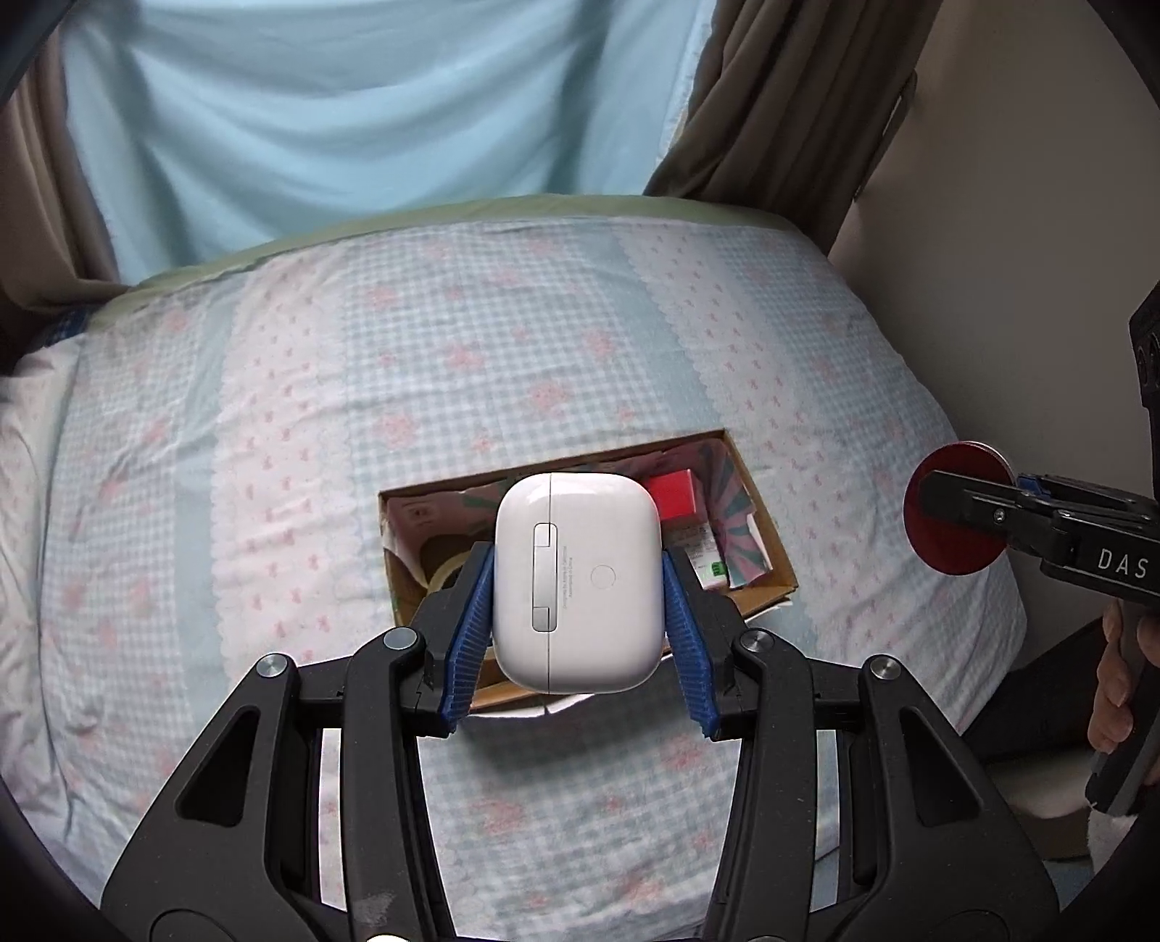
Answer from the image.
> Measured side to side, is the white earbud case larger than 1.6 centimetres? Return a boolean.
True
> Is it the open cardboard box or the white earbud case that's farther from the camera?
open cardboard box
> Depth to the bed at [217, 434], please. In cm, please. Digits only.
39.3
